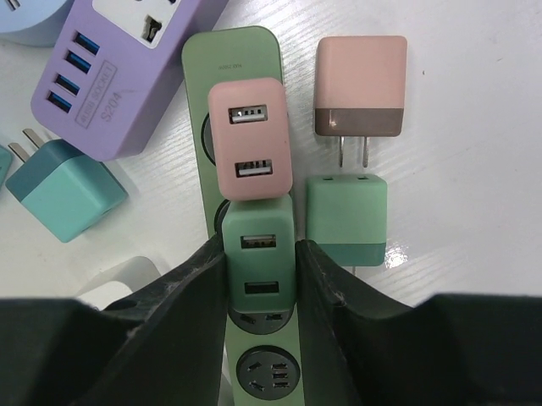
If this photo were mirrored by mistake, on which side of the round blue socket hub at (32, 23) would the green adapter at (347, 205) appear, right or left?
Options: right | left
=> left
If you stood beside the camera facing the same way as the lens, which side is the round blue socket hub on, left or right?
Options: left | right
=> left
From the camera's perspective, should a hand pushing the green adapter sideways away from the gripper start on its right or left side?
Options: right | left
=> left
